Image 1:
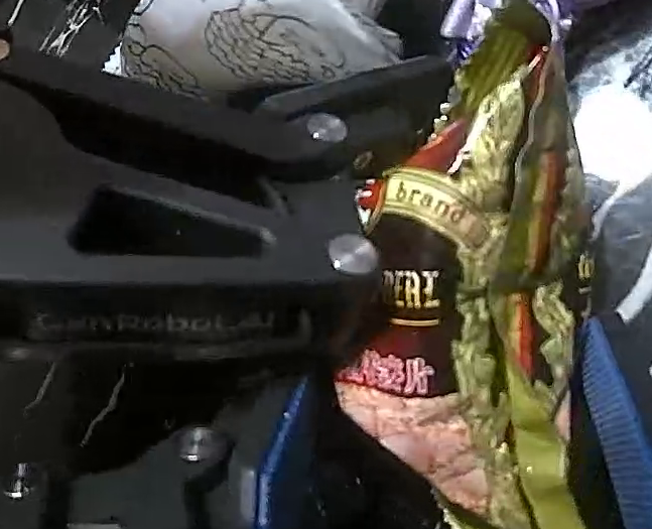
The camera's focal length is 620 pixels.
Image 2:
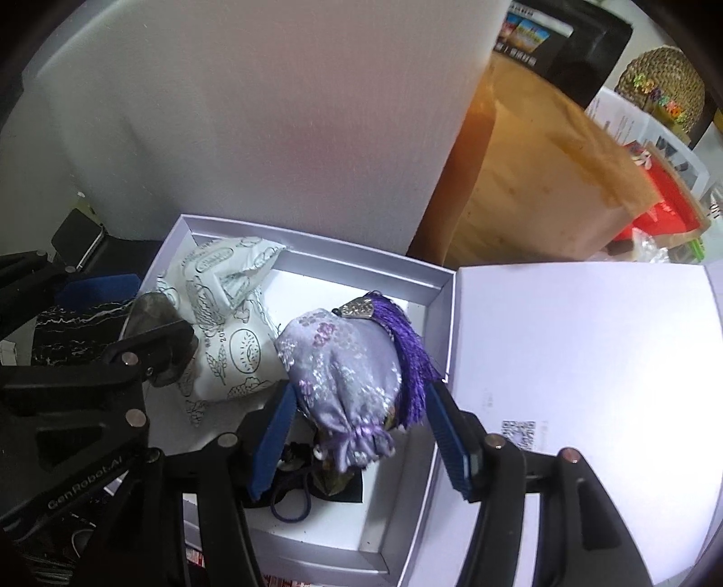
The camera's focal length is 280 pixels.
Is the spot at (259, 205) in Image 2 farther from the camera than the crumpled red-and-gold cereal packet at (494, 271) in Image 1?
Yes.
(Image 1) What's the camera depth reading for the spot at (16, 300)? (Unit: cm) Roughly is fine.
7 centimeters.
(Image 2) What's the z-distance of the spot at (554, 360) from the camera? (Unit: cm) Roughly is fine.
13 centimeters.
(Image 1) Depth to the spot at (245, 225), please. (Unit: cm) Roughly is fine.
9 centimeters.
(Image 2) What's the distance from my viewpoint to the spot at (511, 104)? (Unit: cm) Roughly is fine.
10 centimeters.
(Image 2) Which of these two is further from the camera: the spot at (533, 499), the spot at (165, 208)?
The spot at (165, 208).
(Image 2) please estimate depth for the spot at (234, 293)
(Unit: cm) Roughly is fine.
15 centimeters.
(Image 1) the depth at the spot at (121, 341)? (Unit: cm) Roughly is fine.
9 centimeters.
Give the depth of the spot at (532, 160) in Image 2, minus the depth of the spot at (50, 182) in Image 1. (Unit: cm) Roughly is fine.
3 centimeters.
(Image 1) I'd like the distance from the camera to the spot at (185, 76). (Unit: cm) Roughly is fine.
14 centimeters.
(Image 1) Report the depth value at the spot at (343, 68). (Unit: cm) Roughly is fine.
12 centimeters.
